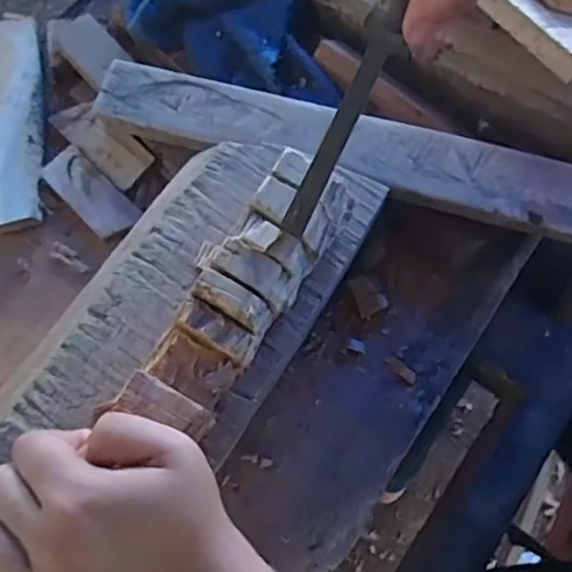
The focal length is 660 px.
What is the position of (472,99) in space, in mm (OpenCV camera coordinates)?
(132, -132, 475)

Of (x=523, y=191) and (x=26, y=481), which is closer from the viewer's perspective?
(x=26, y=481)

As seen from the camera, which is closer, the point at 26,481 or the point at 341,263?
the point at 26,481

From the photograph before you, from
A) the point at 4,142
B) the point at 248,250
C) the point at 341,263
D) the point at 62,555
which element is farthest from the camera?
the point at 4,142

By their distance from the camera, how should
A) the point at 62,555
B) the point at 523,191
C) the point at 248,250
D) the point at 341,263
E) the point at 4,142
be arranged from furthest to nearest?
the point at 4,142 > the point at 523,191 > the point at 341,263 > the point at 248,250 > the point at 62,555

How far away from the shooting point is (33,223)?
1.557 ft

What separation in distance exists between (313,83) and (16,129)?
0.222m

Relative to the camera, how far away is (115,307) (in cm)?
36.8

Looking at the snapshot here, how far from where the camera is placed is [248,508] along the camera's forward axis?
410 millimetres

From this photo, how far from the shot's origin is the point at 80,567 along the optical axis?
26.5 cm

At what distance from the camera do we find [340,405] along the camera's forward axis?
441 millimetres

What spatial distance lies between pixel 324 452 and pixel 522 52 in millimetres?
294

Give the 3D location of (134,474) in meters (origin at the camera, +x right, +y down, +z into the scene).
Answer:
(-0.064, 0.080, 0.276)

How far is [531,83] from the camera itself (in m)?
0.445

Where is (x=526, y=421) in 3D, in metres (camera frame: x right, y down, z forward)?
(0.165, 0.093, 0.457)

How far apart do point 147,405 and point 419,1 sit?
210 mm

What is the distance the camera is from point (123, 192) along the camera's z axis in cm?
48.3

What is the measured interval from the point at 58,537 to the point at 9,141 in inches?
12.79

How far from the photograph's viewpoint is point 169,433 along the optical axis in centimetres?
29.5

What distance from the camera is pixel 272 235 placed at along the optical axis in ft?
1.143

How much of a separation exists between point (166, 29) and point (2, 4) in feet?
3.772

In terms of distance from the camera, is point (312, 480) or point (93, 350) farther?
point (312, 480)

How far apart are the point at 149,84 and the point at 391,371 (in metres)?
0.265
